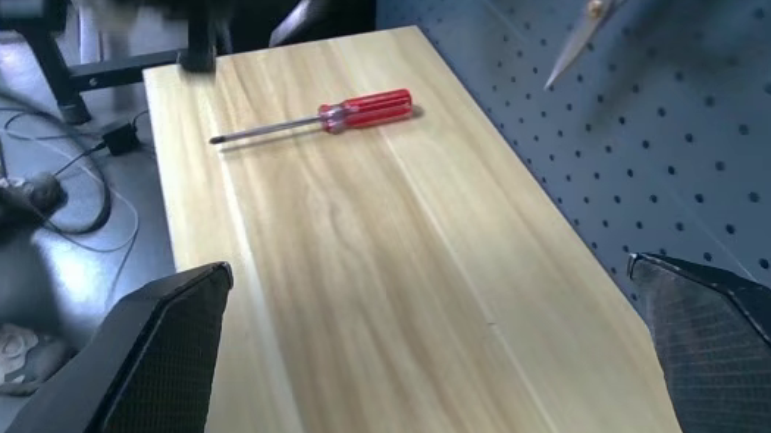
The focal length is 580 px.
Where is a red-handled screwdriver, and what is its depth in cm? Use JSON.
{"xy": [384, 107], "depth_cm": 49.8}
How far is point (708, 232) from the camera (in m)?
0.317
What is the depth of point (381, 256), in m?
0.406
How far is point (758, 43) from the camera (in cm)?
25.7
